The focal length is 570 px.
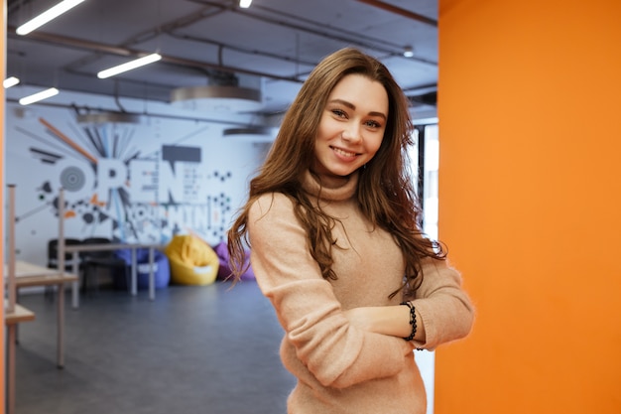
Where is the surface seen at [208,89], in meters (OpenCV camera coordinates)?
(-1.20, -1.38, 6.79)

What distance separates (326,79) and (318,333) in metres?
0.55

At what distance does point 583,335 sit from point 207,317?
5.70m

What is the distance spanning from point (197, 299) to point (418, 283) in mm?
7758

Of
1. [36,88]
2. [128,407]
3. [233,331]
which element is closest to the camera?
[128,407]

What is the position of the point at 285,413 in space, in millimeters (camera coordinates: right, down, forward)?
(-181, 1476, 4109)

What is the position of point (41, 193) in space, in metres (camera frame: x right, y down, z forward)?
(-4.57, -0.24, 9.74)

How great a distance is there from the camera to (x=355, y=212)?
1.40 meters

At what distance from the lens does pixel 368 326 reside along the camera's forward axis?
3.96 feet

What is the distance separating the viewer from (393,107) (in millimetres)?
1392

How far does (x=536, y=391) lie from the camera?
2.57 metres

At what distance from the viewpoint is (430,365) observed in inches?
214

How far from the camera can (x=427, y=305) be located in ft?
4.28

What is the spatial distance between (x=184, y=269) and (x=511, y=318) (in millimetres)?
8284

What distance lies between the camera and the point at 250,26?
22.1ft

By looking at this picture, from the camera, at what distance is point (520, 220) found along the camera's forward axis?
2.64 m

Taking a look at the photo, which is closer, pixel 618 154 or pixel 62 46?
pixel 618 154

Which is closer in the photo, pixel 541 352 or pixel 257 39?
pixel 541 352

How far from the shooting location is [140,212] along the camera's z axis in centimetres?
1106

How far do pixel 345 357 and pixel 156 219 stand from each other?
10687mm

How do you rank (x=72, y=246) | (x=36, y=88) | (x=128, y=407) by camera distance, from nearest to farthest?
(x=128, y=407), (x=72, y=246), (x=36, y=88)

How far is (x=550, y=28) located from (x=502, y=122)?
46cm

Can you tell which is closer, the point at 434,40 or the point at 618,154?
the point at 618,154
